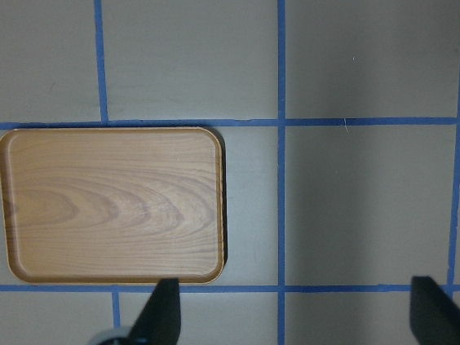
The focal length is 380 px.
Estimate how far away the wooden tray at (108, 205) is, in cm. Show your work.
True size ≈ 22.3 cm
Opposite edges: (112, 129), (112, 282)
Apparent size = 282 - 129 = 153 px
Distance = focal length * true size / apparent size = 380 * 22.3 / 153 = 55.4 cm
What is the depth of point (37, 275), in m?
0.55
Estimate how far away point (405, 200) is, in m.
0.53
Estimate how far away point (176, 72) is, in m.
0.51
